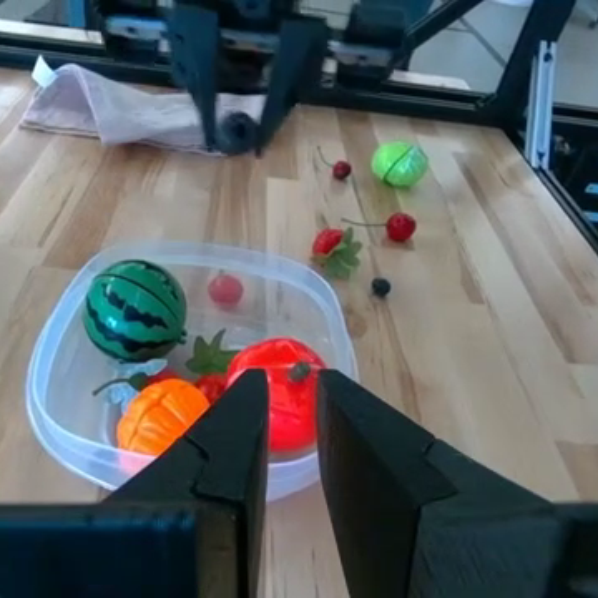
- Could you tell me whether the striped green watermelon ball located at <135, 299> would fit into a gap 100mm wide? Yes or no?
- yes
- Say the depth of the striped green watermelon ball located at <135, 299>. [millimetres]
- 315mm
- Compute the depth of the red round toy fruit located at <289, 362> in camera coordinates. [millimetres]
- 275mm
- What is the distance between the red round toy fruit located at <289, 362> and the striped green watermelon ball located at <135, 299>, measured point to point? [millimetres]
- 101mm
